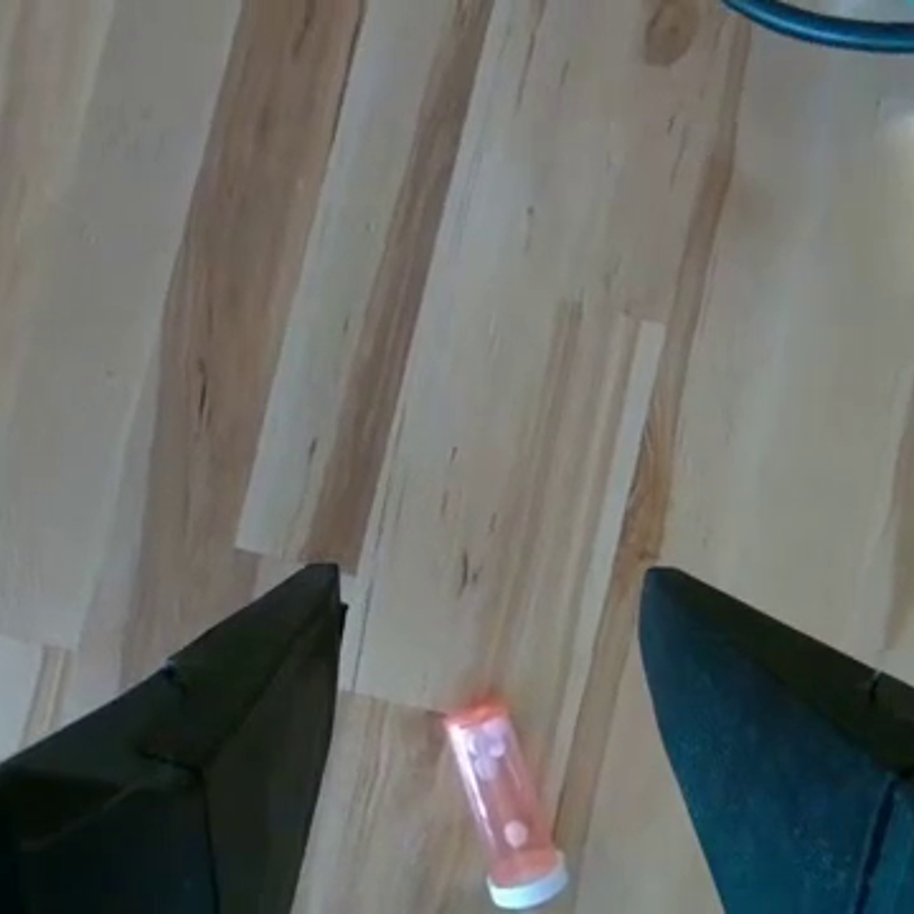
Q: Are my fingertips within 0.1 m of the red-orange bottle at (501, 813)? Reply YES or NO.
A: NO
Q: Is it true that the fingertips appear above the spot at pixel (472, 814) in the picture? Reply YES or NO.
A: YES
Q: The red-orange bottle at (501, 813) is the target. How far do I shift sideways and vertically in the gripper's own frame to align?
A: right by 0.014 m, then down by 0.157 m
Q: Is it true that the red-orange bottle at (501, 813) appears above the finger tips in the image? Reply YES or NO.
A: NO
